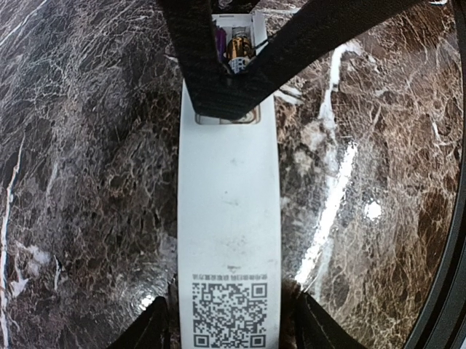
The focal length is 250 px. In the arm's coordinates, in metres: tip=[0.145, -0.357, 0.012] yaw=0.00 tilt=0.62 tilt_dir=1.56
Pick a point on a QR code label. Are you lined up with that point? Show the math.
QR code label: at (230, 310)
Spot straight below the gripper: (232, 307)
Offset right in the image: about -0.001 m
Offset up in the image: about 0.005 m
Image right, in the arm's axes = (cos(yaw), sin(yaw)) = (cos(0.00), sin(0.00)) = (1.000, 0.000)
Image up, in the arm's axes = (-sin(yaw), cos(yaw)) = (0.000, 1.000)
Move = offset right * image right + offset up * image up = -0.001 * (1.000, 0.000) + 0.005 * (0.000, 1.000) = (-0.001, 0.005) m
Goal = tip + move = (0.145, -0.357) + (-0.001, 0.005) = (0.144, -0.352) m
Distance to move = sqrt((-0.001)^2 + 0.005^2) = 0.005 m
Lined up (within 0.02 m)? 0.005 < 0.02, so yes
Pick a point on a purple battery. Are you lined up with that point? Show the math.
Purple battery: at (222, 33)
Spot straight below the gripper: (232, 307)
Offset right in the image: about -0.002 m
Offset up in the image: about 0.115 m
Image right, in the arm's axes = (cos(yaw), sin(yaw)) = (cos(0.00), sin(0.00)) = (1.000, 0.000)
Image up, in the arm's axes = (-sin(yaw), cos(yaw)) = (0.000, 1.000)
Move = offset right * image right + offset up * image up = -0.002 * (1.000, 0.000) + 0.115 * (0.000, 1.000) = (-0.002, 0.115) m
Goal = tip + move = (0.145, -0.357) + (-0.002, 0.115) = (0.143, -0.242) m
Distance to move = sqrt((-0.002)^2 + 0.115^2) = 0.115 m
Lined up (within 0.02 m)? 0.115 >= 0.02, so no
